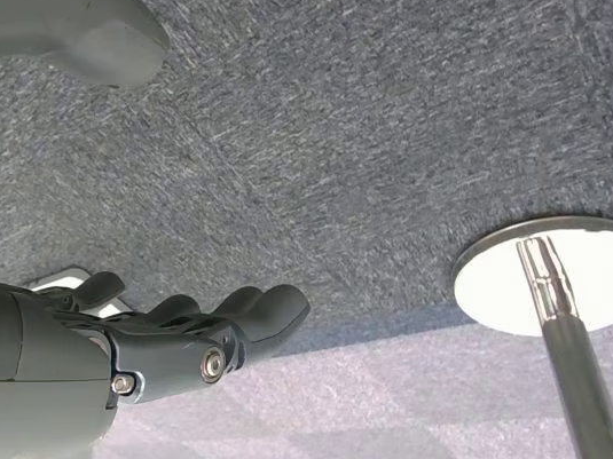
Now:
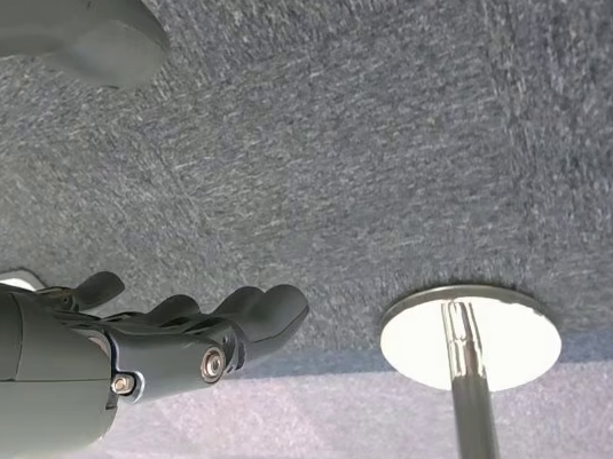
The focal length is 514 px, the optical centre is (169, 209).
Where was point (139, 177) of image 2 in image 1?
[177, 154]
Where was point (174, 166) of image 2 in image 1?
[212, 136]
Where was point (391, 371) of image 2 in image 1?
[469, 323]
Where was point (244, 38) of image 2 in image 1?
out of view
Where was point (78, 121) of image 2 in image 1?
[108, 105]
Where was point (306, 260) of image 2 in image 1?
[363, 216]
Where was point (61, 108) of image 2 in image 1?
[90, 94]
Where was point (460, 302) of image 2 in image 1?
[537, 238]
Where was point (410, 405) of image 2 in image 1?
[495, 359]
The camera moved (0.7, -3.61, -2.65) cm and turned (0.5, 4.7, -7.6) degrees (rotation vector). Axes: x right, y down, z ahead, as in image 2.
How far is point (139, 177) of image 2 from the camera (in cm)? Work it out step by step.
Same point in image 1: (177, 154)
Lens distortion: small
With the camera's turn undone = (177, 154) rotated by (-0.5, -4.7, 7.6) degrees = (142, 157)
Disparity in y = 157 - 177 = -20 px
Pixels from centre = 157 - 209 = -52 px
Depth = (focal length * move down - pixels from centre * move ahead) / disparity = (514 * (-3.61) - (-52) * (-2.65)) / (-20) = (-1855.54 - 137.8) / (-20) = -1993.34 / (-20) = 99.7 cm
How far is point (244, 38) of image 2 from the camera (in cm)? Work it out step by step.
Same point in image 1: out of view, so can't triangulate
Depth by eye: about 74.2 cm
